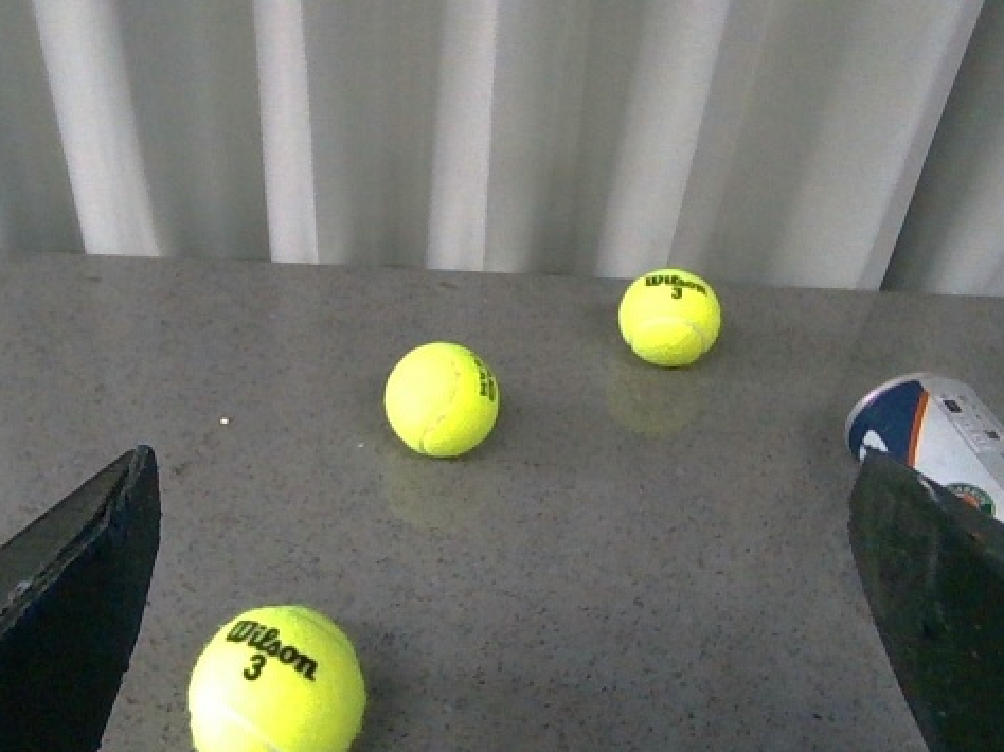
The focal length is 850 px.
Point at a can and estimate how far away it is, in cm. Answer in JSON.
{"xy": [926, 420], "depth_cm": 42.9}
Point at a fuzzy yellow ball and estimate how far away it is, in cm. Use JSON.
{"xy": [278, 685], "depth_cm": 30.4}
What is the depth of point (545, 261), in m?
0.721
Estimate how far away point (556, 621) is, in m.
0.407
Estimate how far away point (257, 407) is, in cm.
53.4
